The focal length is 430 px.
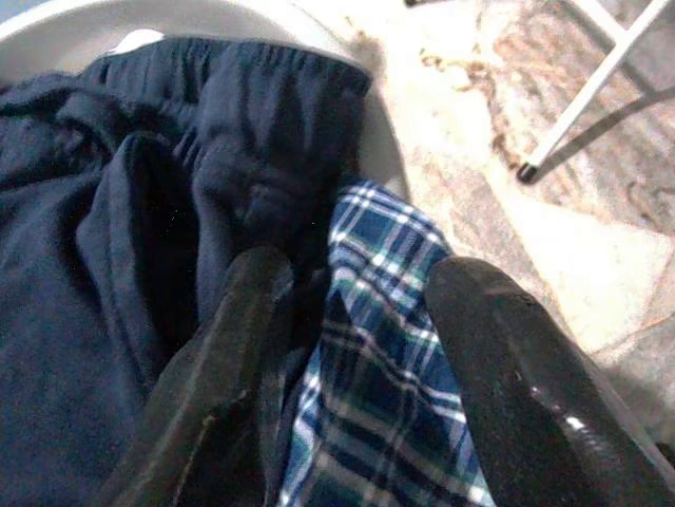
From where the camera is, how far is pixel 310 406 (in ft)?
0.340

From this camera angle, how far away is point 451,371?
0.087 m

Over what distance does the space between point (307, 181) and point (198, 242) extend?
3.7cm

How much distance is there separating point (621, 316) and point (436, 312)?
681 mm

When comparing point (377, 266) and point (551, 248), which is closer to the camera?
point (377, 266)

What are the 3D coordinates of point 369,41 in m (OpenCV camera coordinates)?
(0.067, -0.497, 0.995)

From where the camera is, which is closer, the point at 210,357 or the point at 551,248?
the point at 210,357

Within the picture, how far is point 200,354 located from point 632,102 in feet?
3.105

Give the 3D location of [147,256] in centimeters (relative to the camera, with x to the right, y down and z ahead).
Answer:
(-5.1, 0.0, 11.3)

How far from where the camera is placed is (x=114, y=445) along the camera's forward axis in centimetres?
9.5

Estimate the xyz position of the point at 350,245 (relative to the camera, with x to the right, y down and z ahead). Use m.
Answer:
(0.003, -0.003, 0.120)

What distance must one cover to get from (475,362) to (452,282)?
2.1cm

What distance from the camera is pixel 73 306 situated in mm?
109

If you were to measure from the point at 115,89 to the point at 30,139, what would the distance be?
36 mm

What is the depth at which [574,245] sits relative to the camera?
69.7cm

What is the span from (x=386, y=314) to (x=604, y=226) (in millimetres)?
727

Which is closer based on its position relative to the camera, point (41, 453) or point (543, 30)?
point (41, 453)

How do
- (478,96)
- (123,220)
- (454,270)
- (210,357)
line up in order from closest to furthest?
1. (210,357)
2. (454,270)
3. (123,220)
4. (478,96)

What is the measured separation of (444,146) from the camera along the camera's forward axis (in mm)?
827

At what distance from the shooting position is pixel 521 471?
0.061 meters

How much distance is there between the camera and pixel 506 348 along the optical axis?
64 mm

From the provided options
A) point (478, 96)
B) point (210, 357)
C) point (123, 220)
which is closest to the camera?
point (210, 357)

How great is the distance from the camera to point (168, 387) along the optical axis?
6.0cm
